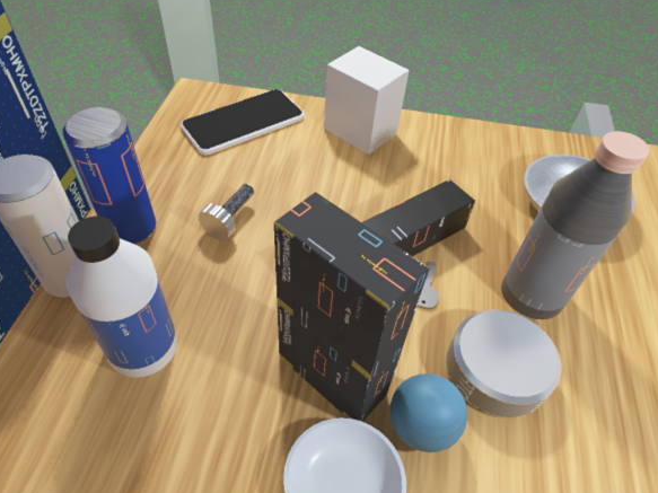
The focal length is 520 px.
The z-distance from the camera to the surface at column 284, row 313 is 381 mm.
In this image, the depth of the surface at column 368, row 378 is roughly 345 mm.
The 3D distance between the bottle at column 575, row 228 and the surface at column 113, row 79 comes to 2214 mm.
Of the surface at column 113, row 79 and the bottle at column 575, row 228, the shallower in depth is the bottle at column 575, row 228.
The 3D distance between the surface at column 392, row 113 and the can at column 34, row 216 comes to 398 mm.
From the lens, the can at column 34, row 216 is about 388 mm away.
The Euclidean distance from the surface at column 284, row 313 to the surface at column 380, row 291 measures 118 mm.
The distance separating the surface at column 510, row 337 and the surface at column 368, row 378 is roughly 151 mm.
